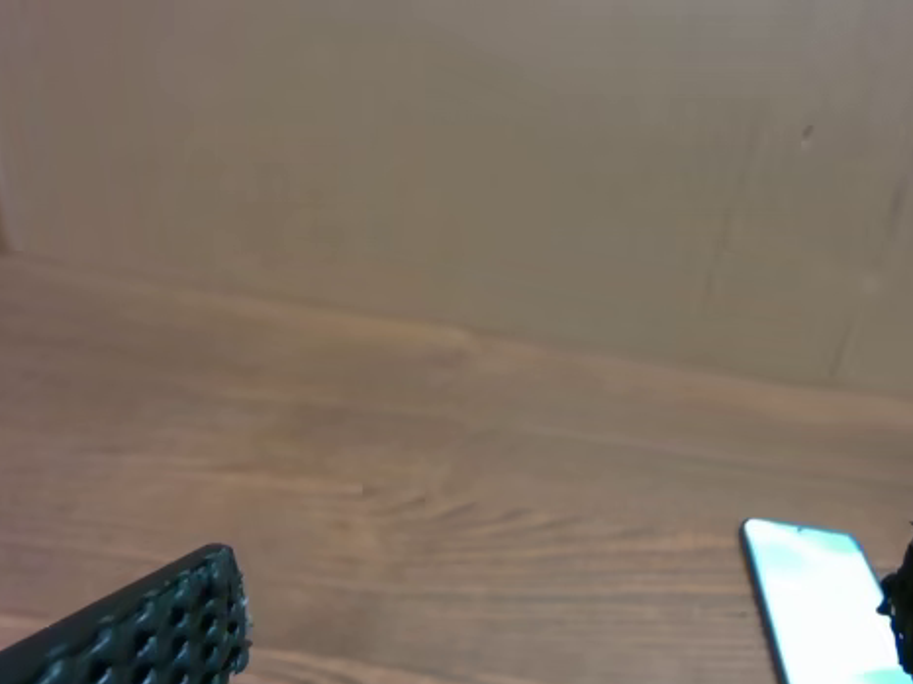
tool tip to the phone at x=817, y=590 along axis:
19.6 cm
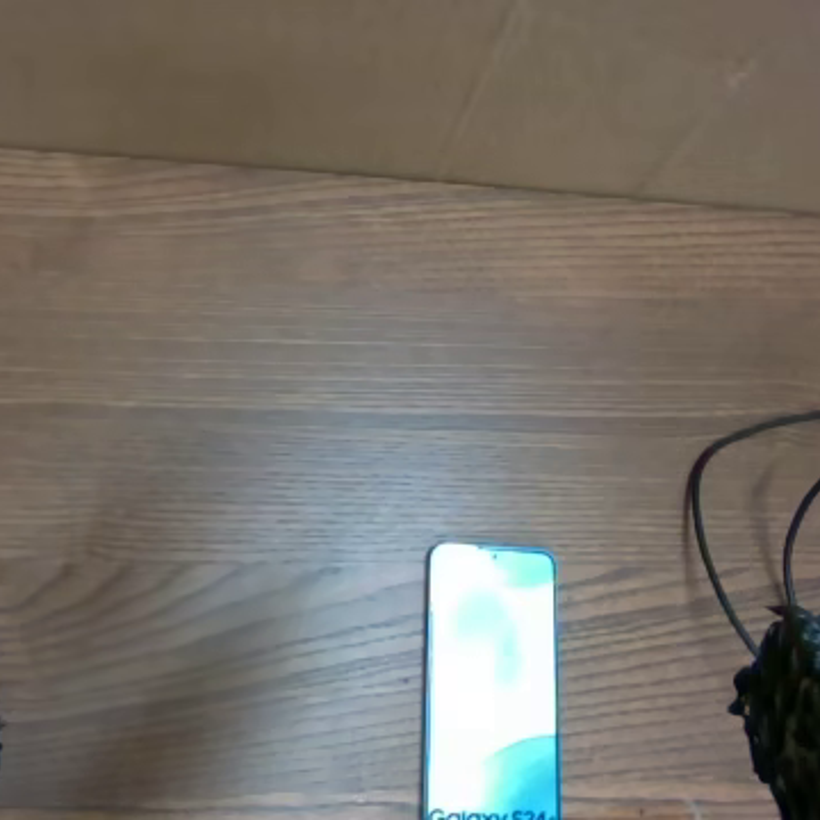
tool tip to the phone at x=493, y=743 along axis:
21.2 cm
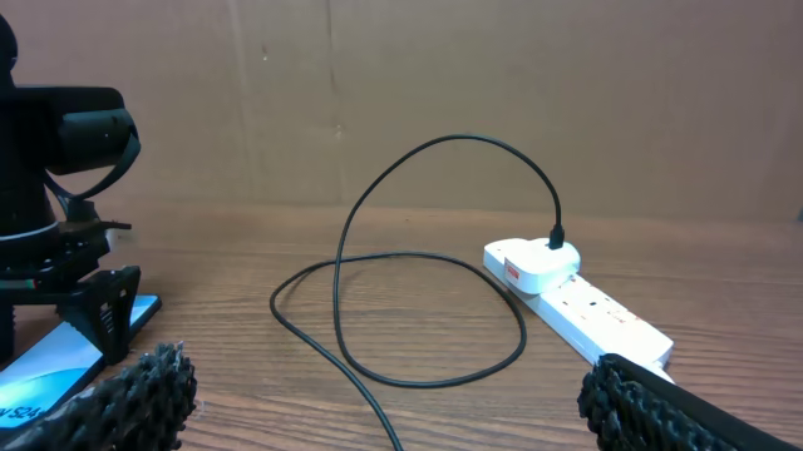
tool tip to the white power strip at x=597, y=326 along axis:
20.4 cm
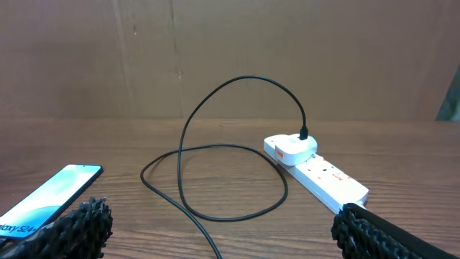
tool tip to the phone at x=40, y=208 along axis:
18.6 cm
